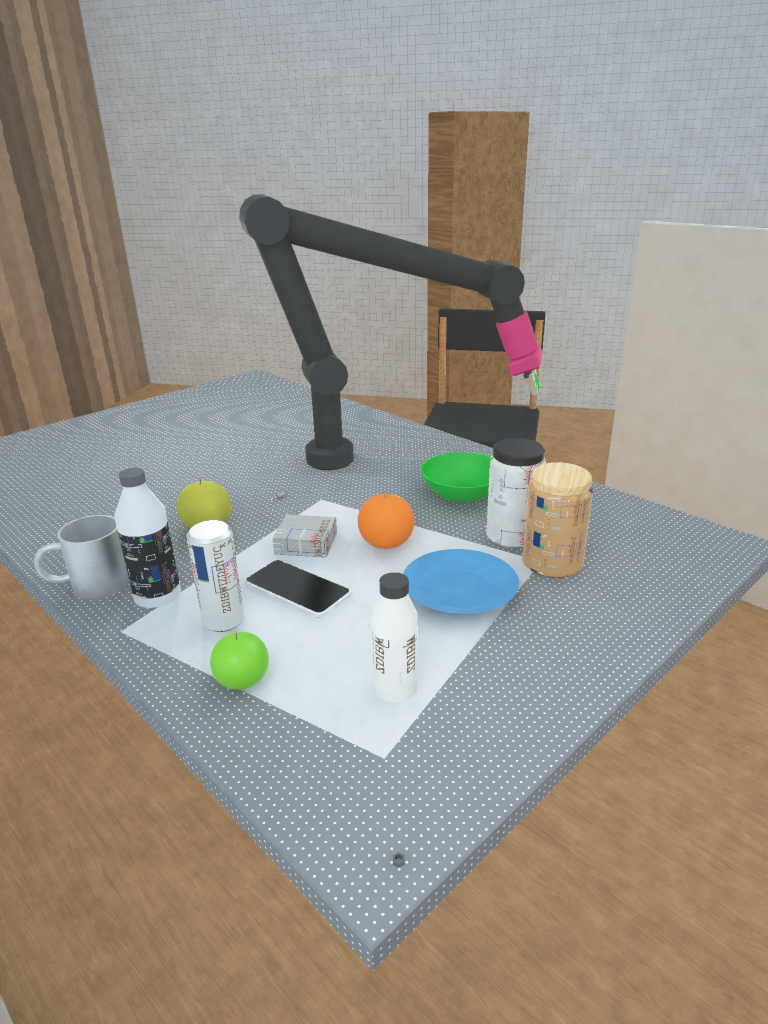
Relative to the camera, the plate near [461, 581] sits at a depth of 94.6 cm.
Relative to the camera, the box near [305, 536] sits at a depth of 101.4 cm.
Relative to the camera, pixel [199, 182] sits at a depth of 412.1 cm.
